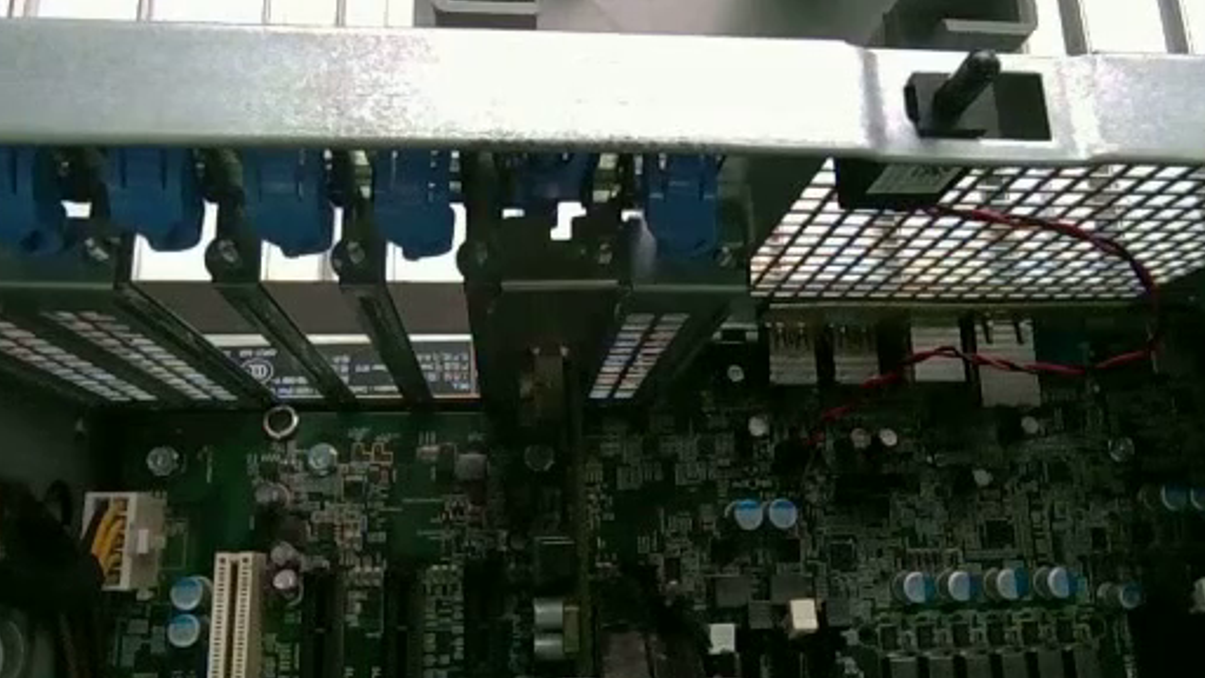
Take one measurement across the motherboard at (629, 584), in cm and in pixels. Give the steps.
Real size ≈ 28.3 cm
Endpoints: (106, 607), (1146, 563)
Apparent size = √((1146 − 106)² + (607 − 563)²) = 1041 px
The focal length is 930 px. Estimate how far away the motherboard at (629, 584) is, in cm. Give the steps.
Depth = focal length × real size ÷ apparent size = 930 × 28.3 ÷ 1041 = 25.3 cm
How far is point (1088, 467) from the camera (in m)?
0.268
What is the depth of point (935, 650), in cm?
25.1
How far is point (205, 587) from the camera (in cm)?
23.3
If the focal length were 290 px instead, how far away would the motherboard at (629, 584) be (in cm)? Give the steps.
Depth = focal length × real size ÷ apparent size = 290 × 28.3 ÷ 1041 = 7.9 cm
